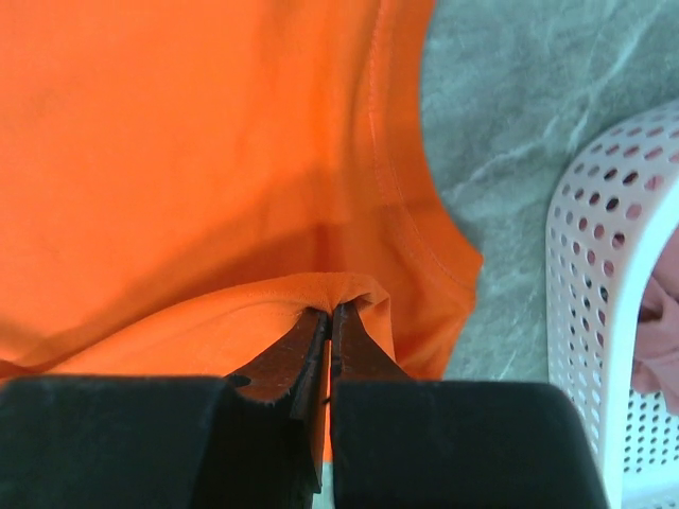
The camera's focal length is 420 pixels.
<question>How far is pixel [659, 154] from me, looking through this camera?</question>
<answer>15.5 cm.</answer>
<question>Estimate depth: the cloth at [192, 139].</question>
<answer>18.2 cm.</answer>
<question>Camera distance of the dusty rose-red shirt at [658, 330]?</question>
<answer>19.5 cm.</answer>
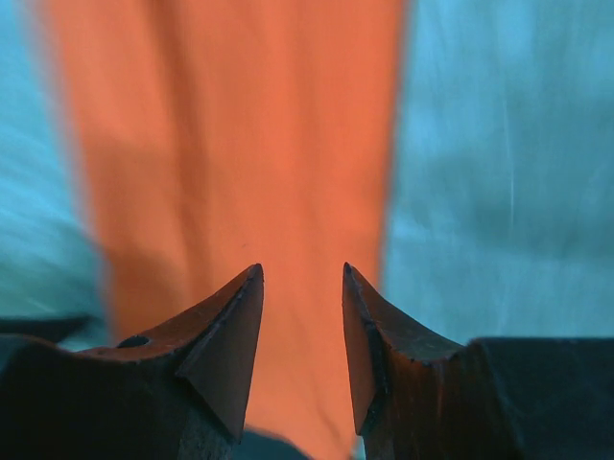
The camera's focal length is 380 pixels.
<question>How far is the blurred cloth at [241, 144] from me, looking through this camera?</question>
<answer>21.7 cm.</answer>
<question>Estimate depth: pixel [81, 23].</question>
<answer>22.0 cm.</answer>
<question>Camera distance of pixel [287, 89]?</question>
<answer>19.8 cm.</answer>
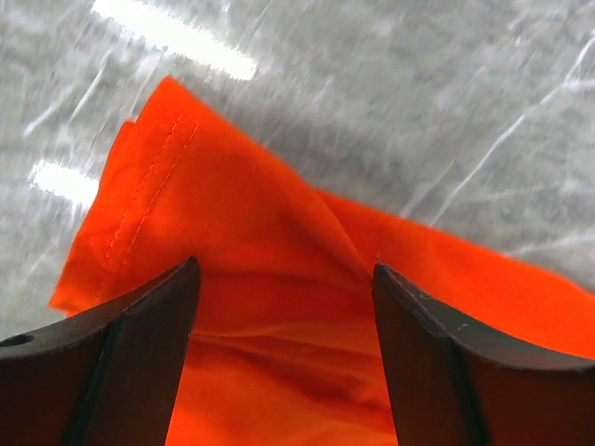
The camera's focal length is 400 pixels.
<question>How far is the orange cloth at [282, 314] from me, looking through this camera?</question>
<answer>16.9 cm.</answer>
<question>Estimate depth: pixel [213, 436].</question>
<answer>18.6 cm.</answer>
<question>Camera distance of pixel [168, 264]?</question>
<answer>15.6 cm.</answer>
